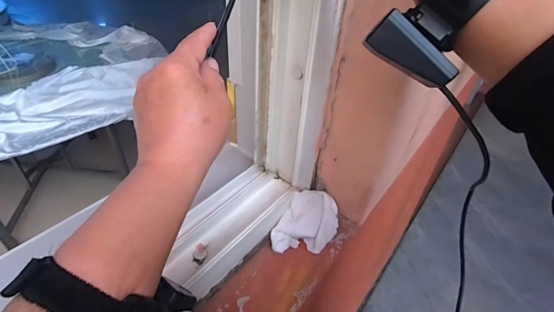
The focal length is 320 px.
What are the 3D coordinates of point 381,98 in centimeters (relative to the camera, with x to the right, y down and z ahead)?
(13.1, -7.2, 39.8)

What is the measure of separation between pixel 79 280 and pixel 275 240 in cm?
32.0

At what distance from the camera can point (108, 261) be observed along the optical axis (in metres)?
0.171

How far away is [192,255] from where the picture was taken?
0.402 metres

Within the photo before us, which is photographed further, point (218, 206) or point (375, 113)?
point (218, 206)

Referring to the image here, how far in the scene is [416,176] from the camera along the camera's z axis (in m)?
1.912

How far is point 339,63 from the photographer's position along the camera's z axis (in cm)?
39.8

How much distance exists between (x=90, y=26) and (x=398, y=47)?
2569 mm

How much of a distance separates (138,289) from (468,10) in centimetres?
26.6

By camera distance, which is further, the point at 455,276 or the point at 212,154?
the point at 455,276

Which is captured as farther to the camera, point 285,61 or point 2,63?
point 2,63

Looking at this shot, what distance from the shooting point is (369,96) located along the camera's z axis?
402 mm

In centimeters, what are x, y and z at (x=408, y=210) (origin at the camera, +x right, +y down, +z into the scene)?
(79.1, 32.7, 190.7)

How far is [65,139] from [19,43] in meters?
1.055

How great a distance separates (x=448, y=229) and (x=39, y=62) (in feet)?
8.428

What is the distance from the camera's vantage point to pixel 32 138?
122.3cm

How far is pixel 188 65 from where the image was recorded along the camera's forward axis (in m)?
0.224

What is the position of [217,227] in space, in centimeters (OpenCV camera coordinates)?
(-8.3, 10.0, 44.2)

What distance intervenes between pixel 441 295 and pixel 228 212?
158.4cm

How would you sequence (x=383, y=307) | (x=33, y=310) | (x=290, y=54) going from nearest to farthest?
(x=33, y=310), (x=290, y=54), (x=383, y=307)

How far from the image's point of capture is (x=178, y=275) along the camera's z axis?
0.372 meters

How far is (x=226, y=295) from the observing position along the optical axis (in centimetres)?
40.6

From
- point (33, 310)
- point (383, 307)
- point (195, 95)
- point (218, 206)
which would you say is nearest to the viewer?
point (33, 310)
